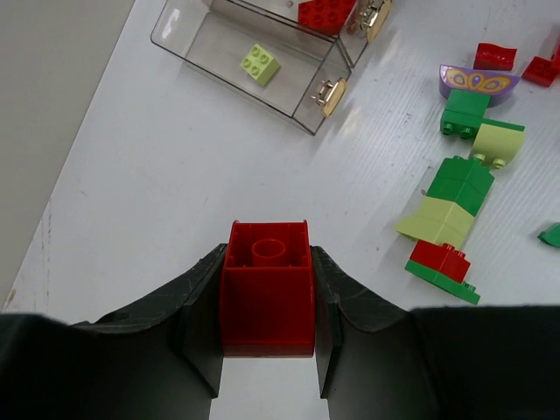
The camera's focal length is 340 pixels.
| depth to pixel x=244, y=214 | 407 mm |
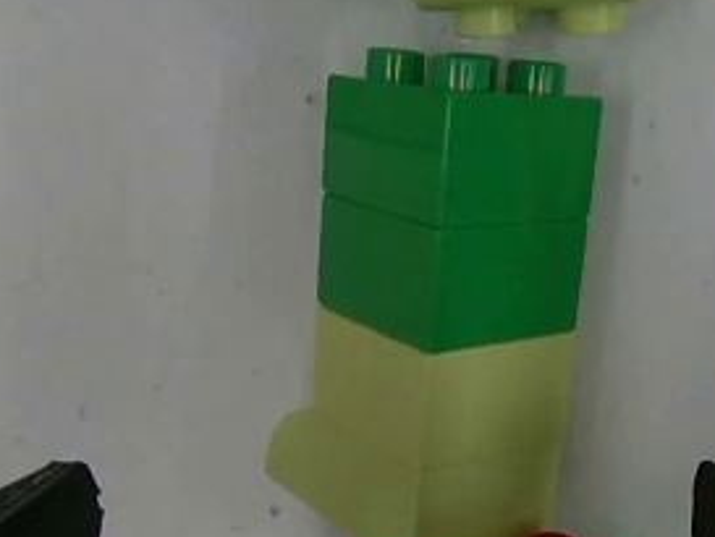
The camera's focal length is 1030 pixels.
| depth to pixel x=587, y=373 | 197 mm |
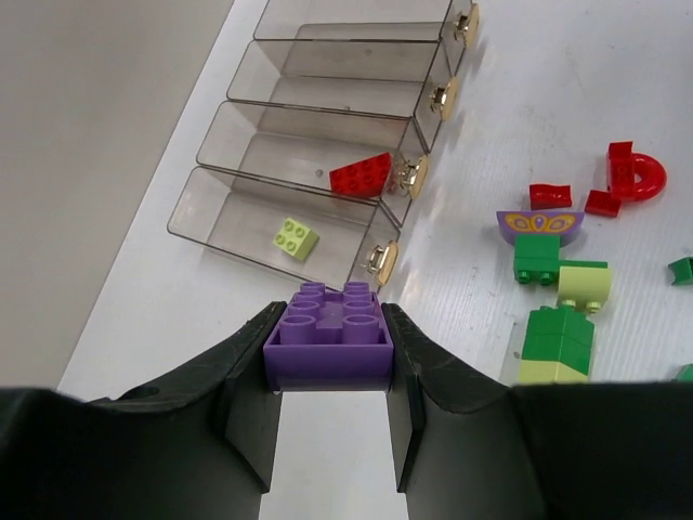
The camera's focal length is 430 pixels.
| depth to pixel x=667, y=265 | 312 mm |
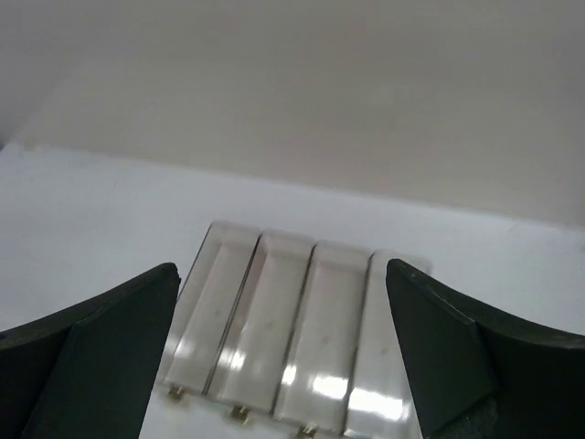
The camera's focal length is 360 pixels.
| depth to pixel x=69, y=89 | 552 mm |
